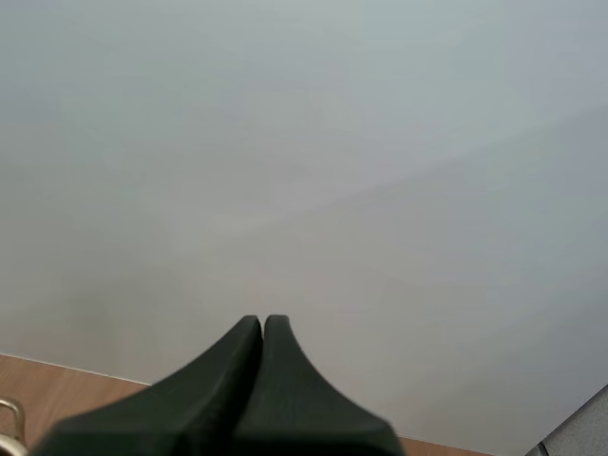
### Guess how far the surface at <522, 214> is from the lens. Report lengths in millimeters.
324

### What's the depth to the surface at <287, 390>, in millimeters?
68

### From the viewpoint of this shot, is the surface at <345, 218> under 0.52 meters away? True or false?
true

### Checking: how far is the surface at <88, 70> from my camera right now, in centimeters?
28.0

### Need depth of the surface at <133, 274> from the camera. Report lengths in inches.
15.6

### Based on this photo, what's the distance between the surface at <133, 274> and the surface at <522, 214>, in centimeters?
39.1

